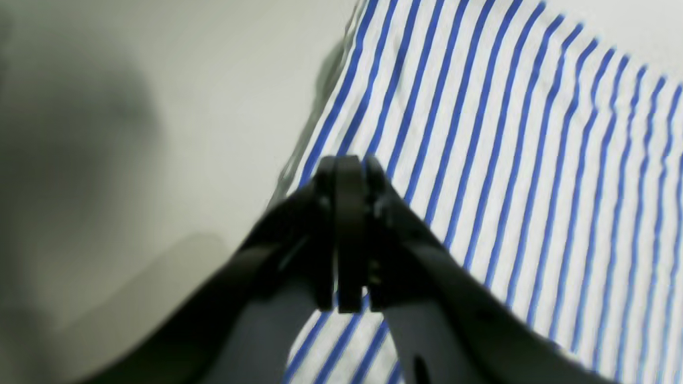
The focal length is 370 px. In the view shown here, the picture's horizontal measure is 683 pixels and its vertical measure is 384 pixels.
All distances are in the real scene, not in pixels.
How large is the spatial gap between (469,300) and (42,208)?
22.7 centimetres

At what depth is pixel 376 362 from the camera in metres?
0.204

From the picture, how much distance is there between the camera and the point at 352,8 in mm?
255

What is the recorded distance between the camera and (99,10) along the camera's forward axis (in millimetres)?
224

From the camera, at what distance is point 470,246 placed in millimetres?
231

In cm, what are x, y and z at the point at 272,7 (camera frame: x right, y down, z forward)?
(-4.7, -12.6, 24.5)

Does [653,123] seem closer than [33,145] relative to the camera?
No

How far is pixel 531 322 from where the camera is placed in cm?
23.0

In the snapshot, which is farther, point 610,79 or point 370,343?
point 610,79

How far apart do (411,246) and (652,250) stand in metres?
0.280

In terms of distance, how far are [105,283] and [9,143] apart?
0.311 ft

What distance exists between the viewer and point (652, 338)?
245 mm

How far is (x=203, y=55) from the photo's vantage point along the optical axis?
0.754 ft

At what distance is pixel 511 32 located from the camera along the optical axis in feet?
0.903

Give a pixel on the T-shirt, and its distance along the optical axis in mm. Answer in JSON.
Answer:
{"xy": [547, 143], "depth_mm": 261}

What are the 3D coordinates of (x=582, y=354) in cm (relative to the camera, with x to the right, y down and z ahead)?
(15.6, 10.5, 23.3)

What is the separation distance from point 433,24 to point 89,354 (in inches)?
11.49
